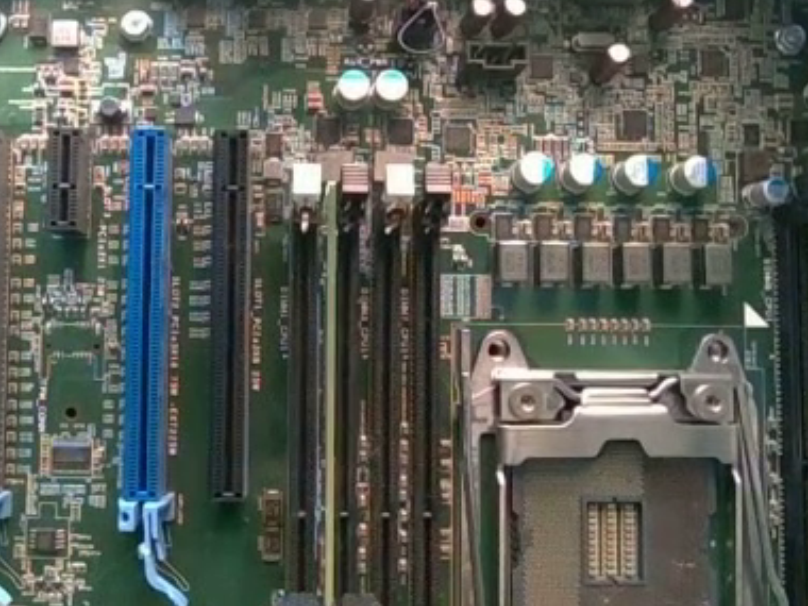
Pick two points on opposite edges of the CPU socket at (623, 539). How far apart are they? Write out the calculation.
Real size ≈ 7.1 cm
Opposite edges: (485, 542), (763, 537)
Size in the image = sqrt((763 - 485)^2 + (542 - 537)^2) = 278 px
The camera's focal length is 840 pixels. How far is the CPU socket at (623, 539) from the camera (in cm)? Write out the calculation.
Distance = focal length * real size / size in the image = 840 * 7.1 / 278 = 21.5 cm
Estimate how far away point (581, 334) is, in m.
0.213
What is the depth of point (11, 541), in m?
0.208
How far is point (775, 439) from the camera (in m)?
0.212
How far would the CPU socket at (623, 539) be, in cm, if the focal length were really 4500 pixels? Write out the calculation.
Distance = focal length * real size / size in the image = 4500 * 7.1 / 278 = 114.9 cm
